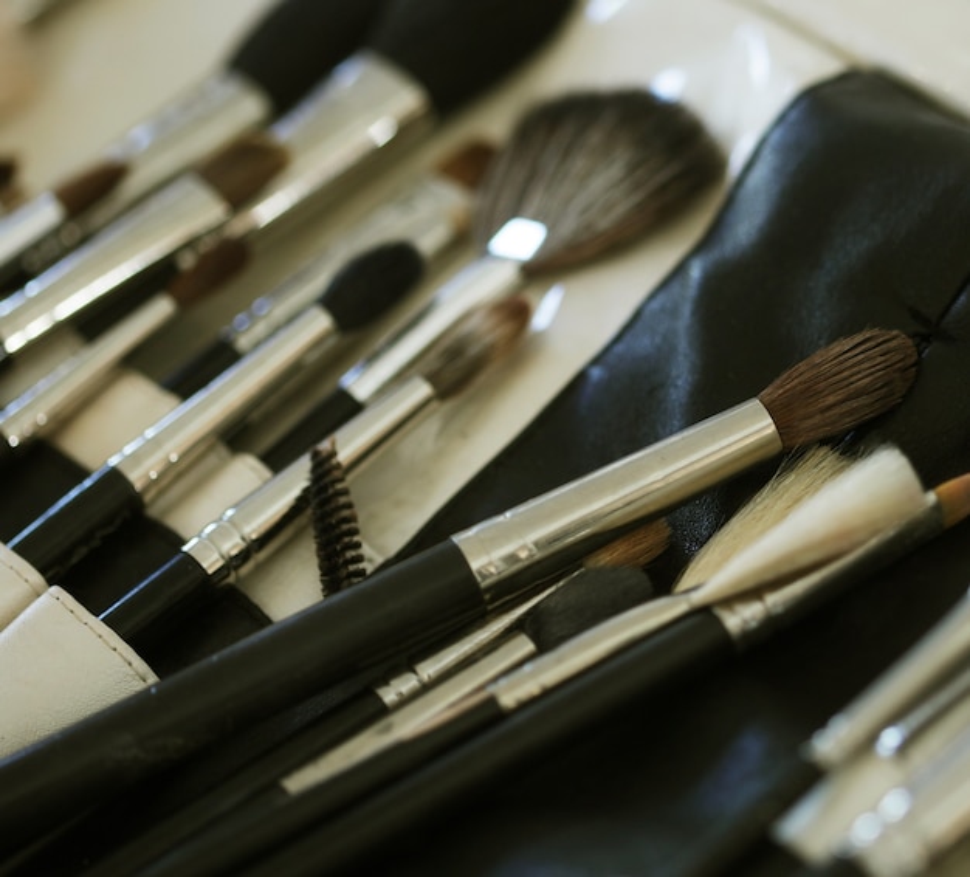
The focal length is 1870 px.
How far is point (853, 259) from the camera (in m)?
0.25
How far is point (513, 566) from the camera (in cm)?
22.6
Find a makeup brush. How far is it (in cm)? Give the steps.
Pixel: (541, 220)
Endpoints: (265, 456), (681, 106)
Apparent size = √((681 − 265)² + (456 − 106)²) = 544 px
Actual size ≈ 8.1 cm
Distance from the camera = focal length × actual size ÷ apparent size = 1870 × 8.1 ÷ 544 = 27.8 cm
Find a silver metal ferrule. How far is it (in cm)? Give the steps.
Pixel: (617, 496)
Endpoints: (471, 564), (772, 422)
Apparent size = √((772 − 471)² + (564 − 422)²) = 333 px
Actual size ≈ 4.1 cm
Distance from the camera = focal length × actual size ÷ apparent size = 1870 × 4.1 ÷ 333 = 23.0 cm
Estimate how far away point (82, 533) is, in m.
0.25
